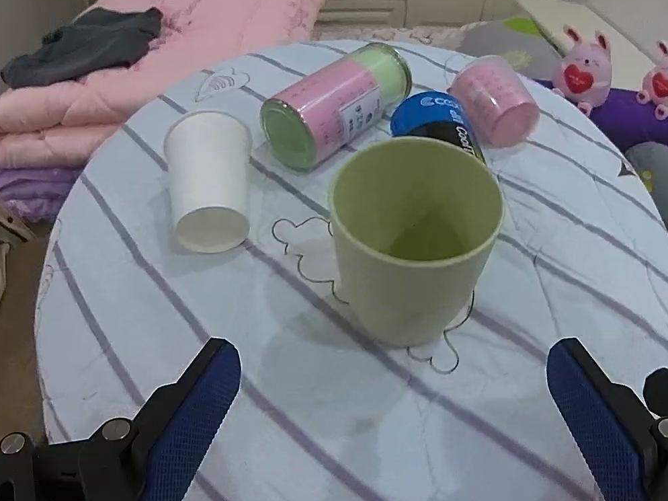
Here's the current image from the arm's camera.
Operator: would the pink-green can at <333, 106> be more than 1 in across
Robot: yes
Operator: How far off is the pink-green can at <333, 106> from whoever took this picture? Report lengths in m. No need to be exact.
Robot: 0.31 m
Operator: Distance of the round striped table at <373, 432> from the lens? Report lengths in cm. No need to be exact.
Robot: 20 cm
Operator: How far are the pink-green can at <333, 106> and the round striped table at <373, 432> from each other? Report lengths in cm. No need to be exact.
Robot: 23 cm
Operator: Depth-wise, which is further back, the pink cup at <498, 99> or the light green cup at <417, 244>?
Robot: the pink cup
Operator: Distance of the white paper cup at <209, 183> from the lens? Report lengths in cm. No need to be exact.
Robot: 25 cm
